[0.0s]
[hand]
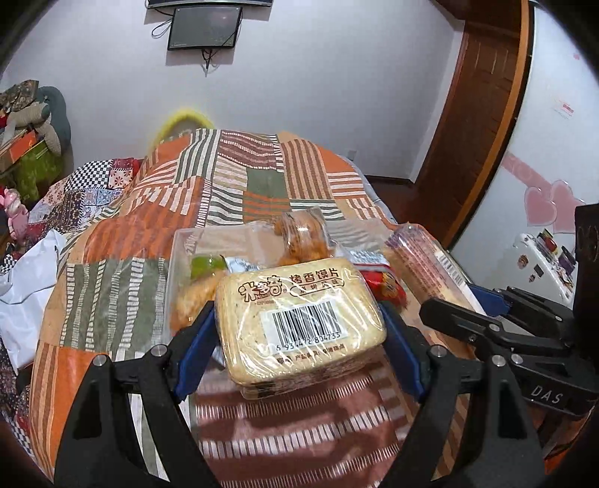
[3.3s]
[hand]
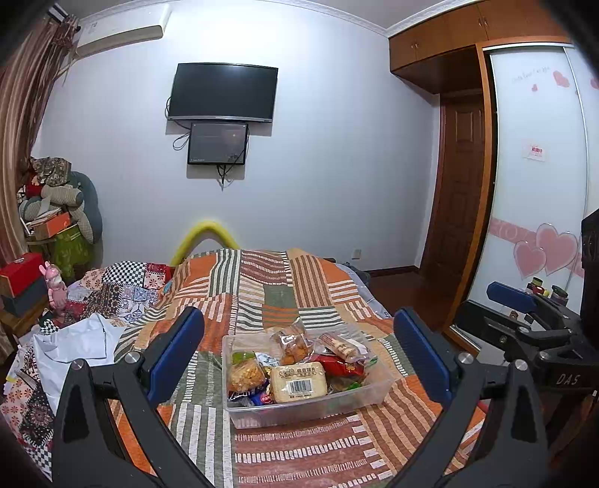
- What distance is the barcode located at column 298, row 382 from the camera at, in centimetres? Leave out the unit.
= 27.0
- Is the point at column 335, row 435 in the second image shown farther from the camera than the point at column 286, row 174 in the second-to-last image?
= No.
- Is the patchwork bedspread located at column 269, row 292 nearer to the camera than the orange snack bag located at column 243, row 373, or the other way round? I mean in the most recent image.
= orange snack bag
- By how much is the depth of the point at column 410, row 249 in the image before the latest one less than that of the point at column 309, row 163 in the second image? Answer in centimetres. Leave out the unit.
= 152.5
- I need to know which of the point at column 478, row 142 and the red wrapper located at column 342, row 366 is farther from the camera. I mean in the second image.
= point at column 478, row 142
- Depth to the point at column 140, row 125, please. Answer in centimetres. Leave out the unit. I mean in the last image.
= 115.7
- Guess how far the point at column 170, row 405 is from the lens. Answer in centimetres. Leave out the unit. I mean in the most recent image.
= 26.4
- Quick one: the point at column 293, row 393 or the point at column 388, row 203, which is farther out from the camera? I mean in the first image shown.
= point at column 388, row 203
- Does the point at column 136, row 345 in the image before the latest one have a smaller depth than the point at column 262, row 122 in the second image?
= Yes.
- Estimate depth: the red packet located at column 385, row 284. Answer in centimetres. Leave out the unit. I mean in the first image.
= 19.5
